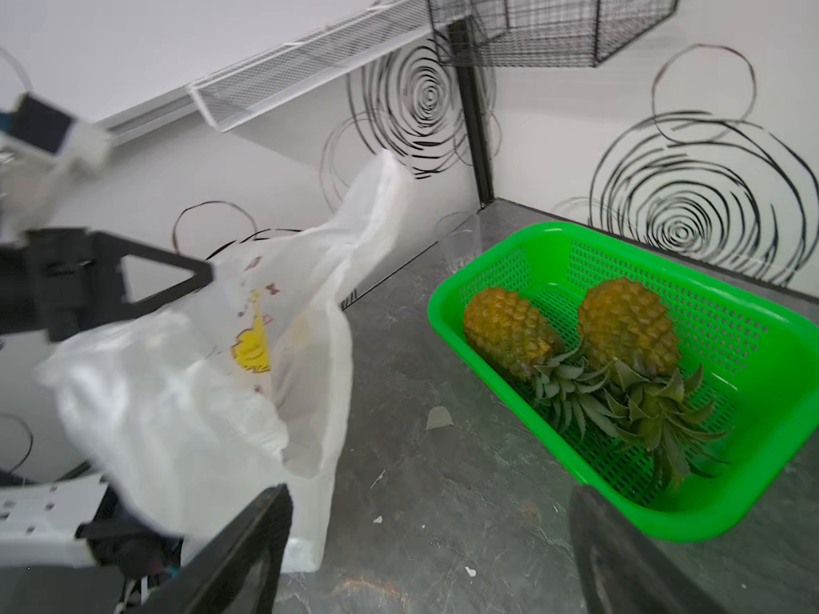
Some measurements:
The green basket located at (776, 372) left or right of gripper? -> right
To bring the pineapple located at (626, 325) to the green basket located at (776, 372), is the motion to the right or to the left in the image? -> right
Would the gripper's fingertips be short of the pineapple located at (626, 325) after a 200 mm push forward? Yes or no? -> yes
